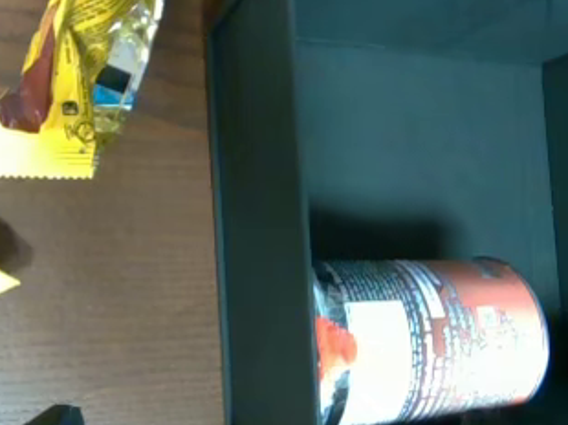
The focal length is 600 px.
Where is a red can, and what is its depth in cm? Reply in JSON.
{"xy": [431, 343], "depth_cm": 21.3}
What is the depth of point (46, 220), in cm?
23.5
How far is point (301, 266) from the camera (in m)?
0.189
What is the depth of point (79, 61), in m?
0.216
